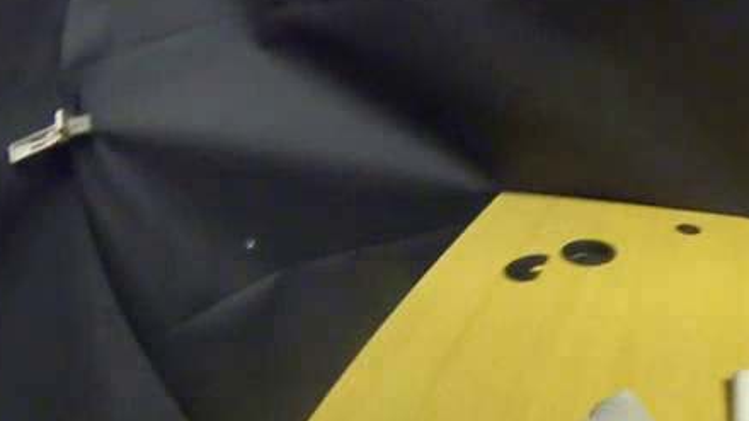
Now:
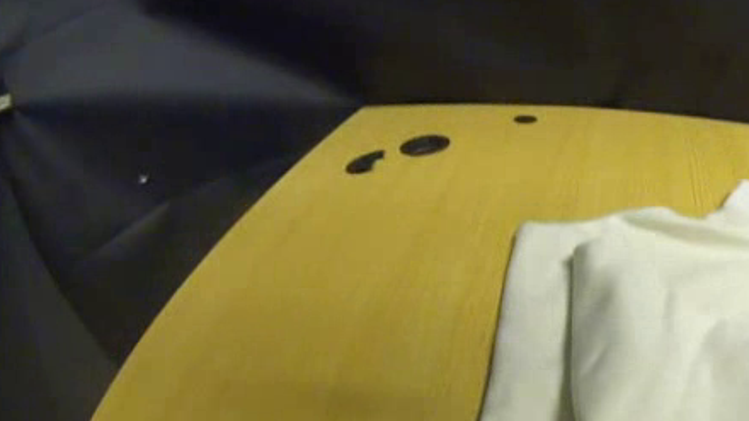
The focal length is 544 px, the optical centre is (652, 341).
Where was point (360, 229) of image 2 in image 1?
[539, 351]
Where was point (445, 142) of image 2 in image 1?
[610, 250]
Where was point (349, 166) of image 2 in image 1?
[508, 269]
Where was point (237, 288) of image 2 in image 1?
[388, 413]
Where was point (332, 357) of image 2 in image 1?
out of view
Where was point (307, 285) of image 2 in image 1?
out of view
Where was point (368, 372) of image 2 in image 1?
out of view
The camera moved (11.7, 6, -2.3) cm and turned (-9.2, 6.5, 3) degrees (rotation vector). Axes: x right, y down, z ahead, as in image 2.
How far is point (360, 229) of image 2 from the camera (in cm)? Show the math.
Match in image 1: (539, 351)
Lens distortion: too large to triangulate
Estimated depth ≈ 41.0 cm
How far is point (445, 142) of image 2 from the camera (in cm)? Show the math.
Match in image 1: (610, 250)
Lens distortion: too large to triangulate
Estimated depth ≈ 54.1 cm
